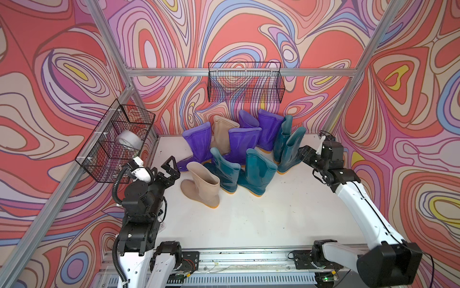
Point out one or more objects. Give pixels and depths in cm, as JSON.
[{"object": "back thin purple rain boot", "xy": [246, 119], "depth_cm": 98.2}]
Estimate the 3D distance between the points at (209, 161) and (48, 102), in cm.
69.8
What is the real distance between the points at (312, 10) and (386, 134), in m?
0.62
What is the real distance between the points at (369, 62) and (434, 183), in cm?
60.6
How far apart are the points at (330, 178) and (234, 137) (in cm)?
48.6
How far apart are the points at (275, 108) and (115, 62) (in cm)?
89.8
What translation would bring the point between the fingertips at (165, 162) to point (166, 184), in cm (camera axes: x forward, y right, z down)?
-7.1, 3.1, 6.7
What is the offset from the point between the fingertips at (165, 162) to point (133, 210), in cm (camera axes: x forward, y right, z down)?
-20.4, -0.1, 10.7
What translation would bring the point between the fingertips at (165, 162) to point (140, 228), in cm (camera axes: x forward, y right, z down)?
-19.6, 1.2, 15.4
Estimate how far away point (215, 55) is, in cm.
87.7
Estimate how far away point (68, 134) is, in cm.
59.2
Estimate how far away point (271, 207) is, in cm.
91.2
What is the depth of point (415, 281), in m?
0.65
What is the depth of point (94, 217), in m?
0.72
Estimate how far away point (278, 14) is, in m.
0.76
